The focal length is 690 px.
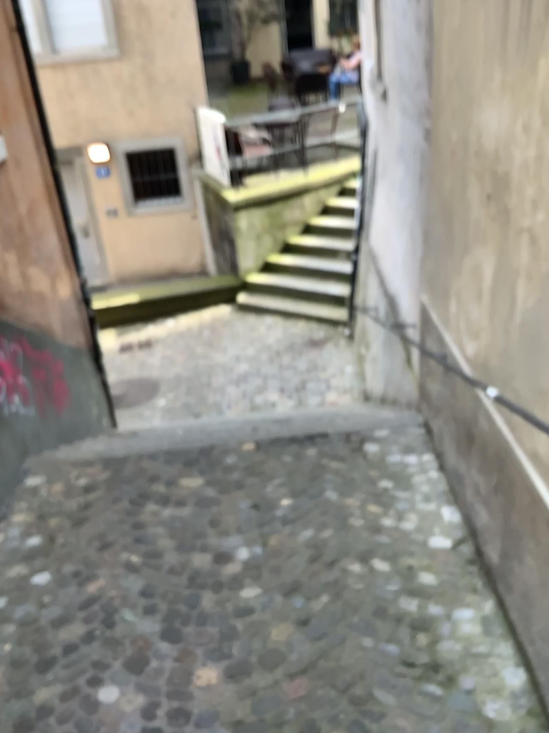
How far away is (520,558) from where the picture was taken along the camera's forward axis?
2446mm

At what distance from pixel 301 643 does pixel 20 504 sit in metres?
1.82

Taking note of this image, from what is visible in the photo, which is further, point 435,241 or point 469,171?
point 435,241

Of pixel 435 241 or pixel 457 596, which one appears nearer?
pixel 457 596

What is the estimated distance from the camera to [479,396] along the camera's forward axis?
2.91 meters

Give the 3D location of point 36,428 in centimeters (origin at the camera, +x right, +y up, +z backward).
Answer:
(-157, -41, -455)

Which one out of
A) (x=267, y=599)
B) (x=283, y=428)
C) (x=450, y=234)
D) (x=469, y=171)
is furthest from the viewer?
(x=283, y=428)

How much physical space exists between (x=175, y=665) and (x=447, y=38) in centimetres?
282

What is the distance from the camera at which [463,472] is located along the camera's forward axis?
3292 mm

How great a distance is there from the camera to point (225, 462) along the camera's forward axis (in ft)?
12.9

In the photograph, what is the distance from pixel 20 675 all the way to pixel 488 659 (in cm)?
181

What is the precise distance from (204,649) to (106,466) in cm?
152

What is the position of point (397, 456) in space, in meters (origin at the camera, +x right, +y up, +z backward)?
(0.68, -0.50, -3.83)

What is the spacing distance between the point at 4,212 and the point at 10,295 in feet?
1.70

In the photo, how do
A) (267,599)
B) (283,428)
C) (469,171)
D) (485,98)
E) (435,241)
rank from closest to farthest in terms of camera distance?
(485,98) → (469,171) → (267,599) → (435,241) → (283,428)

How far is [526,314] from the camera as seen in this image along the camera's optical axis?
2.32m

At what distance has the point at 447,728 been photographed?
237cm

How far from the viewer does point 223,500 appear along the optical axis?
3.61 m

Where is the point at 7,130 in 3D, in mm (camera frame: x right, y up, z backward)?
(-1754, 1552, -4518)

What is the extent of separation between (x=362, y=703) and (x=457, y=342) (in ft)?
5.33

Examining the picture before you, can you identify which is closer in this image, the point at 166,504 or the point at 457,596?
the point at 457,596

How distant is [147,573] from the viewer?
317 centimetres

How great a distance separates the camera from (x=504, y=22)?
7.27ft
